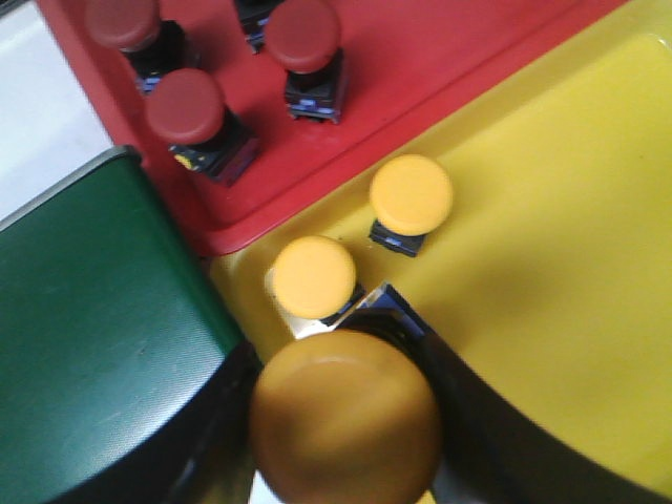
> Tell me the width of the yellow button at pixel (412, 188) in the real world.
From the image, the width of the yellow button at pixel (412, 188) is estimated at 37 mm.
